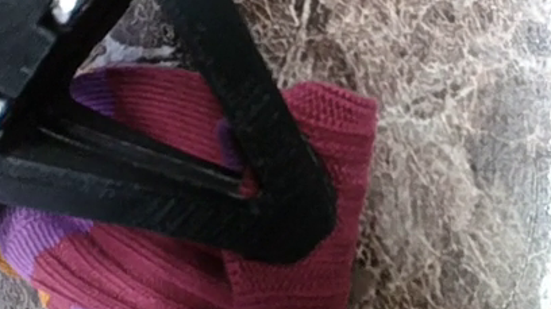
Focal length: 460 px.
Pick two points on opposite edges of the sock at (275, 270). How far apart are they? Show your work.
Actual size ≈ 2.7 cm
Opposite edges: (226, 263), (350, 281)
Size in pixels = √((350 − 226)² + (281 − 263)²) = 125 px
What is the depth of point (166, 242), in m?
0.111
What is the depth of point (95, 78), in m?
0.130
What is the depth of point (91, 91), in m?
0.130
